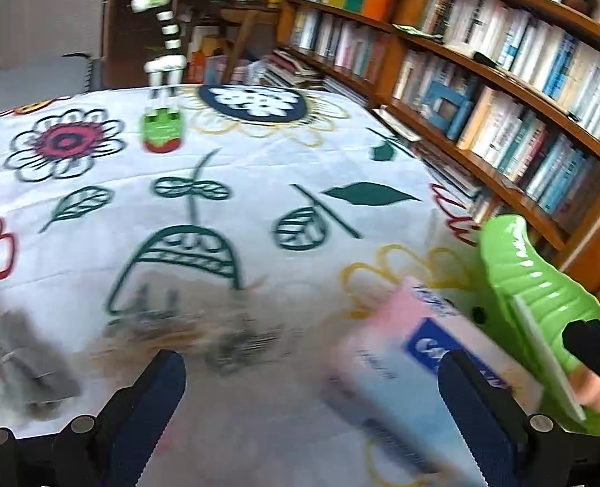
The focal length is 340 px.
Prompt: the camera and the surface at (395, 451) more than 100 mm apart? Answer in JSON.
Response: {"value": true}

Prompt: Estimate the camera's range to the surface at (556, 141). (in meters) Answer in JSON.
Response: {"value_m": 0.661}

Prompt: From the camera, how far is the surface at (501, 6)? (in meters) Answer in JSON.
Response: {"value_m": 0.655}

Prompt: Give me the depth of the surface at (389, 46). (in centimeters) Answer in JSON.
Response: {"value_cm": 95.9}

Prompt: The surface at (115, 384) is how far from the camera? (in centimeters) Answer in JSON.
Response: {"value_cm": 16.0}

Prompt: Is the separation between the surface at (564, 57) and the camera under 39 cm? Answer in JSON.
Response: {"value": false}

